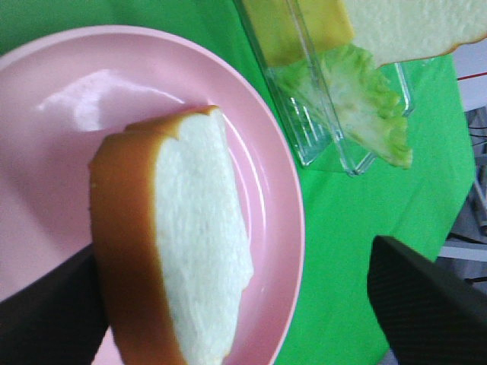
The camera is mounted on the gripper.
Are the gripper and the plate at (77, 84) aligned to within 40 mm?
No.

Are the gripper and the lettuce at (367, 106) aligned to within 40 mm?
No.

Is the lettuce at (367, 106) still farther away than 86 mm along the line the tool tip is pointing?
Yes.

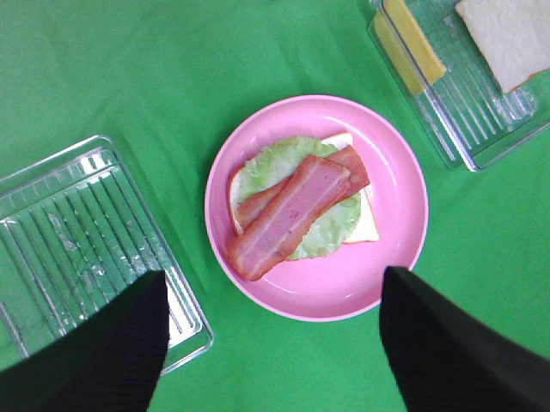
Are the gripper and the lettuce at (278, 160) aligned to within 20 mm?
No.

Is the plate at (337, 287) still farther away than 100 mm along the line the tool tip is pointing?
Yes.

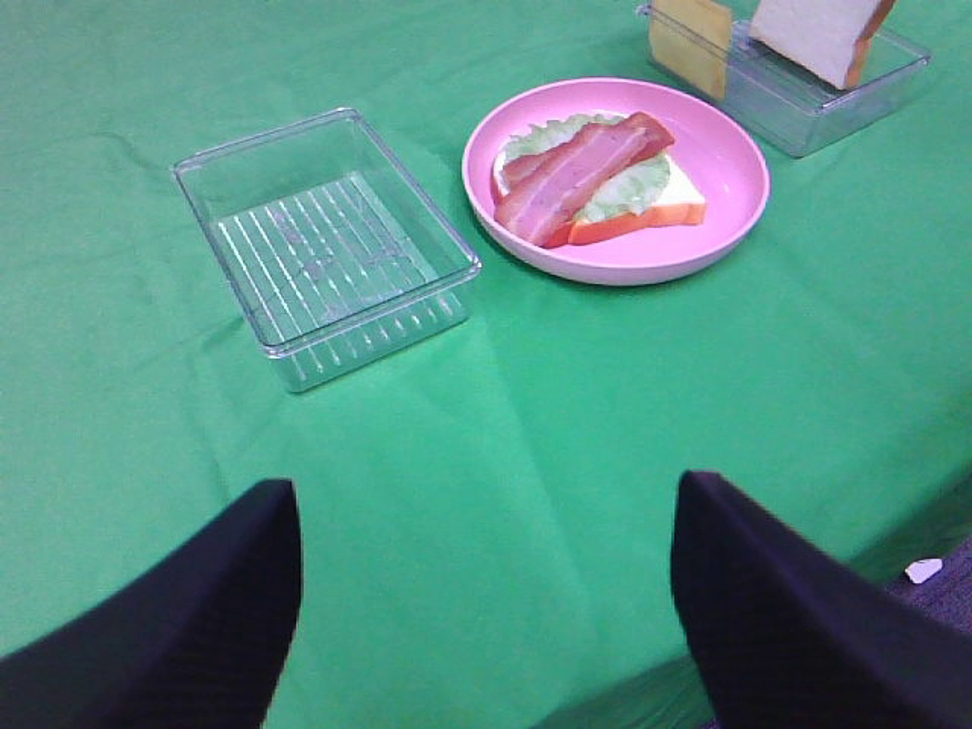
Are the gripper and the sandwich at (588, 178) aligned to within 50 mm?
No.

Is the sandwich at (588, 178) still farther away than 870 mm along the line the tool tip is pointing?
No.

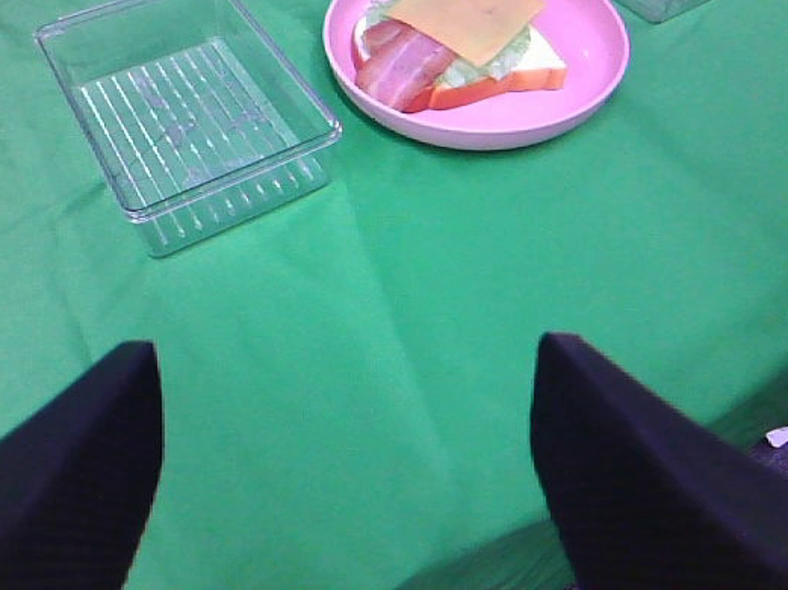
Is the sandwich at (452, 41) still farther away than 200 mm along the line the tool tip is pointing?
Yes.

